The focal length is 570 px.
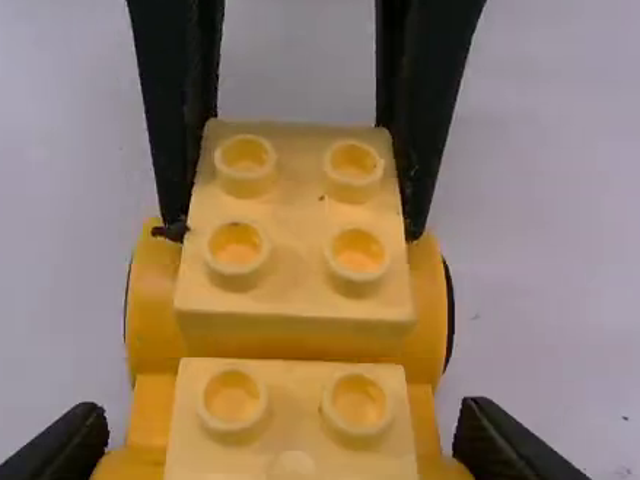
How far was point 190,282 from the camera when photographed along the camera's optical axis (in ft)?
0.25

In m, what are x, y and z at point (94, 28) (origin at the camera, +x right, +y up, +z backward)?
(-0.081, 0.076, -0.198)

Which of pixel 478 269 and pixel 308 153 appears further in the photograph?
pixel 478 269

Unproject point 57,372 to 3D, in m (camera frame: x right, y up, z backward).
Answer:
(-0.055, -0.028, -0.116)

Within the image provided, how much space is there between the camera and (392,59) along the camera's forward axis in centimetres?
10.8

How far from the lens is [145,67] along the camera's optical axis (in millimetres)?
80

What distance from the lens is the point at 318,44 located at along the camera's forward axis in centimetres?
20.2

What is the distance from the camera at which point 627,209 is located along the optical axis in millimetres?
162

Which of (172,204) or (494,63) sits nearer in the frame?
(172,204)

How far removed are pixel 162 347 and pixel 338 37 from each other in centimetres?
15.0

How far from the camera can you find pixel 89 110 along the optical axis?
16.9 centimetres

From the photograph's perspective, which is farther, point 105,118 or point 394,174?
point 105,118

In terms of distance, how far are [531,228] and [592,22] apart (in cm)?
12.2

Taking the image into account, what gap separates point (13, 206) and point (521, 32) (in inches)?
7.34

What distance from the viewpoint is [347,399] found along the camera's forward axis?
77 millimetres

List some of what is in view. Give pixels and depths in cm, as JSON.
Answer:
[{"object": "raised yellow block", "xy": [290, 218], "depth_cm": 8.4}]

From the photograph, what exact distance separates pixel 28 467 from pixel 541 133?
0.17 meters

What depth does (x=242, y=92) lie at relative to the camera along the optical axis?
0.18 meters
